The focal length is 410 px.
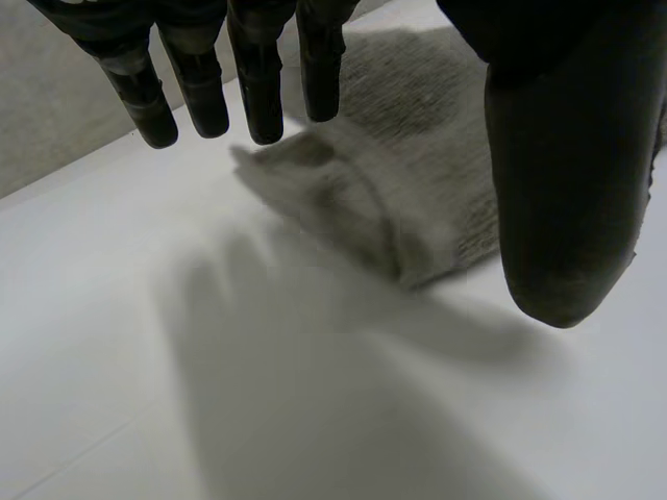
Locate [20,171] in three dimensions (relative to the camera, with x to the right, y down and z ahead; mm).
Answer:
(-415, -109, 536)

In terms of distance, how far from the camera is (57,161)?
553 millimetres

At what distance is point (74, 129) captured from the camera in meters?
0.550

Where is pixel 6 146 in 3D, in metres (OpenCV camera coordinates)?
(-0.420, -0.138, 0.520)

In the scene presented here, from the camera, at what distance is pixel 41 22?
0.493m

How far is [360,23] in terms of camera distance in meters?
0.662

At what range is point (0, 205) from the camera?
0.501 metres

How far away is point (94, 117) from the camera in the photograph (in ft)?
1.824

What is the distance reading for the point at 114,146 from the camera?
54.8 centimetres

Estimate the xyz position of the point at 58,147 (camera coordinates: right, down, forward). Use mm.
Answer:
(-372, -143, 547)

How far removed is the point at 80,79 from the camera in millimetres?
534

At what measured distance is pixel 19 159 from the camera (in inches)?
20.91
